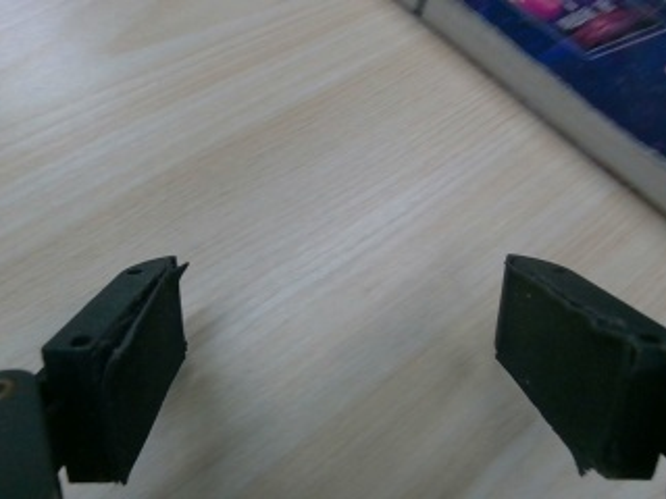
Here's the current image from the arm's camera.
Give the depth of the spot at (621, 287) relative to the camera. approx. 12.6 cm
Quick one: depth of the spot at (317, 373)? approx. 10.9 cm
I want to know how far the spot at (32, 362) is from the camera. approx. 10.3 cm
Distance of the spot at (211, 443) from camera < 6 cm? no
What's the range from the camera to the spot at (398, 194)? approx. 13.2 cm
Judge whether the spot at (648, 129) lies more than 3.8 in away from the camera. yes
